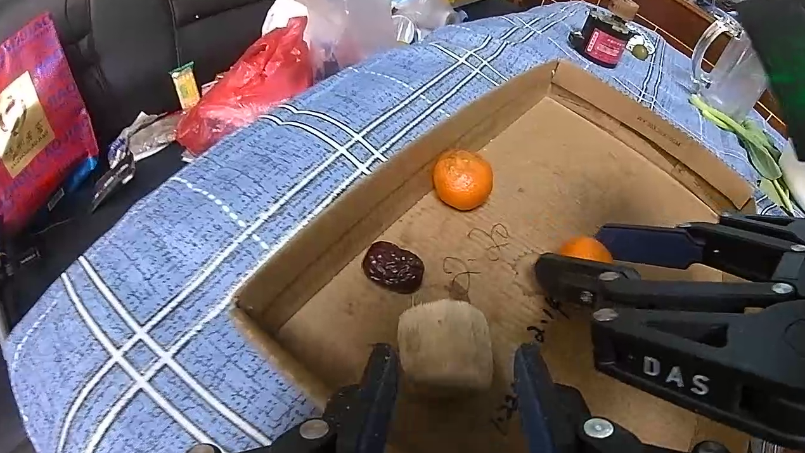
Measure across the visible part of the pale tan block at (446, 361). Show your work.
Actual span ~ 3.5 cm
Opposite edges: (440, 299), (450, 397)
Span in the image = sqrt((450 - 440)**2 + (397 - 299)**2) = 99 px
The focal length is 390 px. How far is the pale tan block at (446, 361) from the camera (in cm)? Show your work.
Depth = focal length * actual span / span in the image = 390 * 3.5 / 99 = 13.8 cm
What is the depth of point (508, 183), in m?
0.23
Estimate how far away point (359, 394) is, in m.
0.09
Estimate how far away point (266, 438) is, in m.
0.12
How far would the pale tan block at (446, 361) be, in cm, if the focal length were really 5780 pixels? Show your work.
Depth = focal length * actual span / span in the image = 5780 * 3.5 / 99 = 204.3 cm
